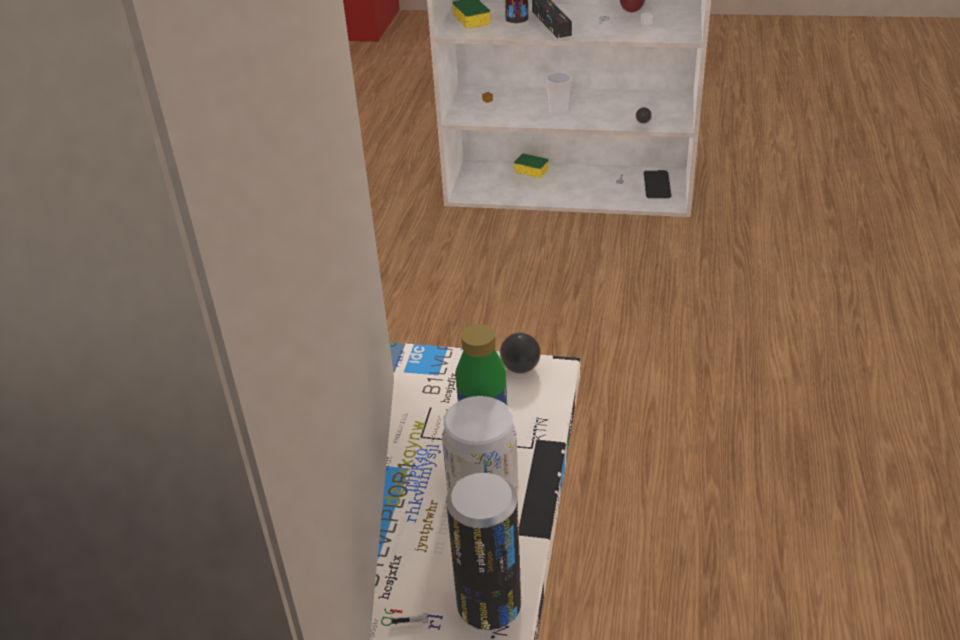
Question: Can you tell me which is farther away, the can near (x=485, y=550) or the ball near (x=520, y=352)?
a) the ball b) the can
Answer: a

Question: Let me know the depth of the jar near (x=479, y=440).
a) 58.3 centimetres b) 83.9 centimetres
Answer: b

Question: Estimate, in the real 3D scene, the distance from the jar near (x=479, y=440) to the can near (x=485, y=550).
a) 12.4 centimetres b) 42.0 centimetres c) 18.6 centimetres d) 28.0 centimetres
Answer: a

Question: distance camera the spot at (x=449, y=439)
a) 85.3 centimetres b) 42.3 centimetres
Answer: a

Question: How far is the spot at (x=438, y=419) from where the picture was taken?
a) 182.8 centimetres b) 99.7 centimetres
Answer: b

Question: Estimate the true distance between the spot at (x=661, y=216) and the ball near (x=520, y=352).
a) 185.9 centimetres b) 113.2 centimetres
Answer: a

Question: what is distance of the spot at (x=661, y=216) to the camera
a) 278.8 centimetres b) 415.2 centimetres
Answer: a

